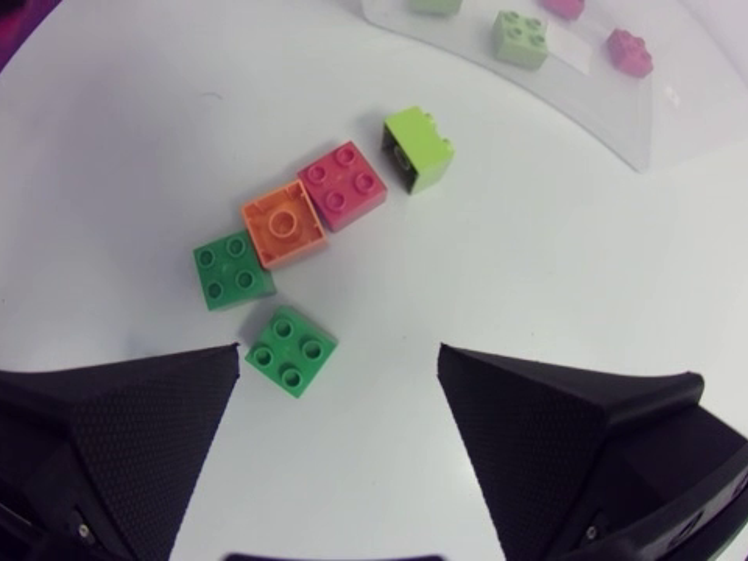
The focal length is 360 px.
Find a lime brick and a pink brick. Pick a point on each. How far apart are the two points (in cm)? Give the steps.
Lime brick: at (418, 148), depth ≈ 15.1 cm
Pink brick: at (343, 186), depth ≈ 16.3 cm
Gap across the image ≈ 3.7 cm
Depth gap = 16.3 - 15.1 = 1.2 cm
Straight-line distance = √(gap across the image² + depth gap²) = √(3.7² + 1.2²) = 3.9 cm
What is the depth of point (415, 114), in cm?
15.3
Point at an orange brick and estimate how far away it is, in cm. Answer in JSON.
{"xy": [282, 226], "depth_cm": 16.4}
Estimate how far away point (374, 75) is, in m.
0.190
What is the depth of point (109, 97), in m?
0.202
